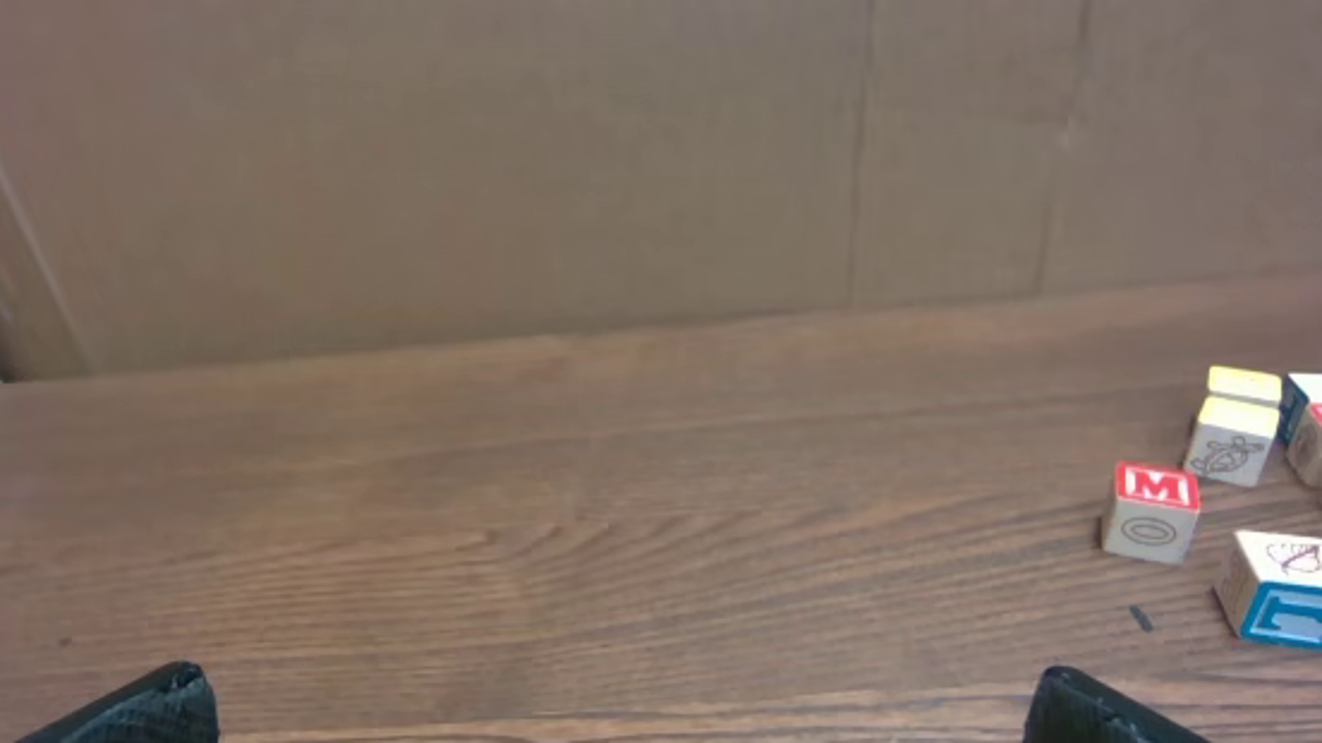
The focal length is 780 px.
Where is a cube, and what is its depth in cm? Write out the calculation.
Location: (1234, 427)
Edges: (1219, 479), (1244, 404)
Size in pixels = √((1244 - 1219)² + (479 - 404)²) = 79 px
True size ≈ 3.9 cm
Distance = focal length × true size / size in pixels = 780 × 3.9 / 79 = 38.5 cm
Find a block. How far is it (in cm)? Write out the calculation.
Location: (1287, 590)
Edges: (1281, 644), (1294, 537)
Size in pixels = √((1294 - 1281)² + (644 - 537)²) = 108 px
True size ≈ 4.1 cm
Distance = focal length × true size / size in pixels = 780 × 4.1 / 108 = 29.6 cm
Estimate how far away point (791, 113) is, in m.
0.55
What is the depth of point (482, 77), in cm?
54.5
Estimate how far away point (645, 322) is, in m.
0.63
